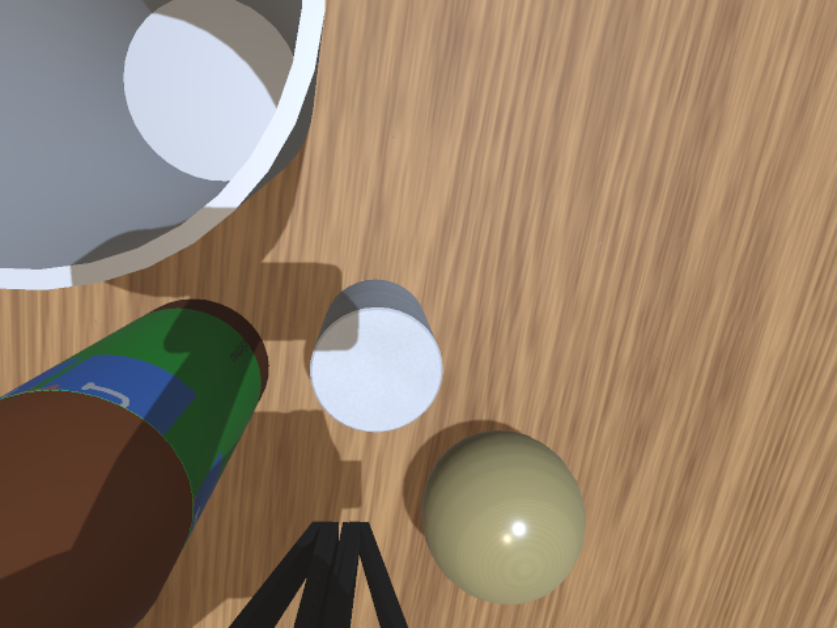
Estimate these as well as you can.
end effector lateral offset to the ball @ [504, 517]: Right by 41mm
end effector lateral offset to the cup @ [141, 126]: Left by 72mm
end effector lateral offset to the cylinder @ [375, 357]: Right by 3mm
